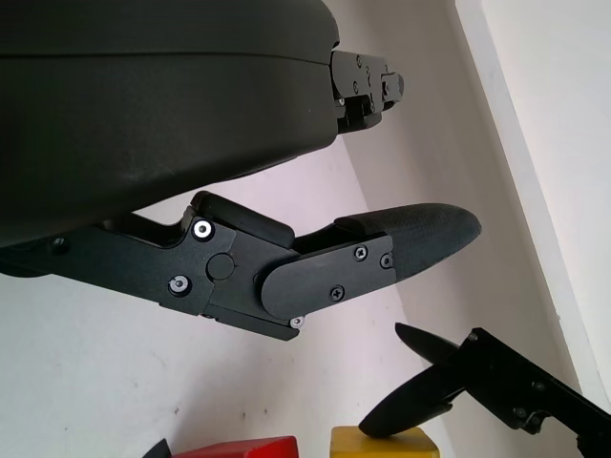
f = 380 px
A string stretched from the point at (535, 147) to the point at (529, 192) would measure 0.058 m.
Looking through the camera, the point at (607, 96) is about 0.438 m away.
Relative to the camera, the point at (365, 372) sits at a depth of 0.363 m.
A string stretched from the point at (365, 372) to the point at (335, 188) would measure 0.214 m.
From the lens, the point at (364, 183) is about 0.545 m away.
The distance between the camera and the point at (335, 188) comes out to 0.462 m.
The range from the camera to the point at (529, 192) is 0.459 m.
In this image, the depth of the point at (535, 147) is roughly 0.466 m.
